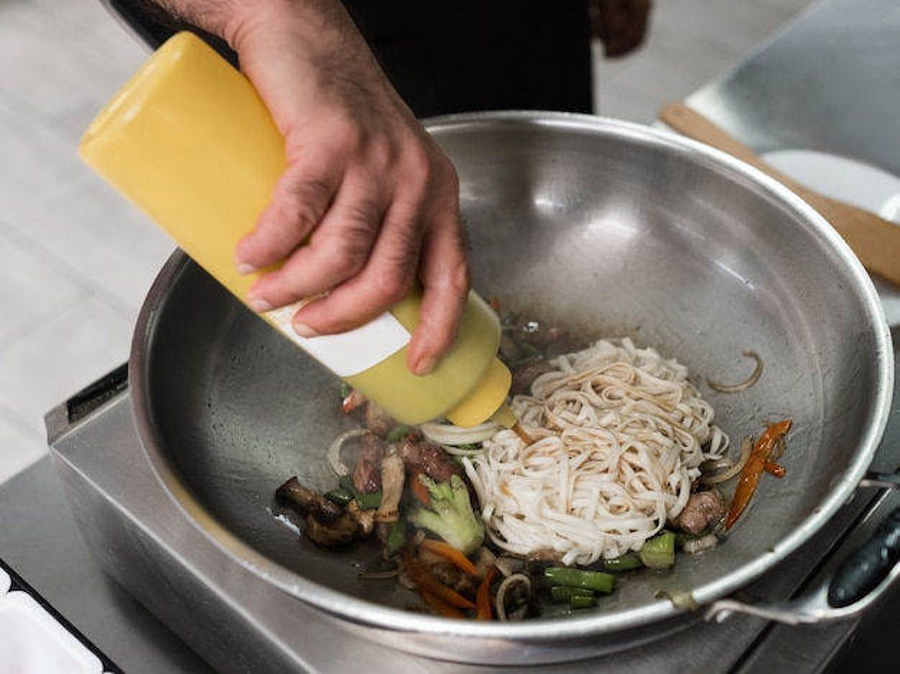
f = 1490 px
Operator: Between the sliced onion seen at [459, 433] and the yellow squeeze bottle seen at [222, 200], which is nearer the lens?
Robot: The yellow squeeze bottle
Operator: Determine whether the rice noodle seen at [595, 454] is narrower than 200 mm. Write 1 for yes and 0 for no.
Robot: 1
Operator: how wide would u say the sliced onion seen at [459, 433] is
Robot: About 10 mm
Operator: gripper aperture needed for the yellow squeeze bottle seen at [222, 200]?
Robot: About 63 mm
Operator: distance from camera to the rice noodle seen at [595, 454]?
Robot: About 757 mm
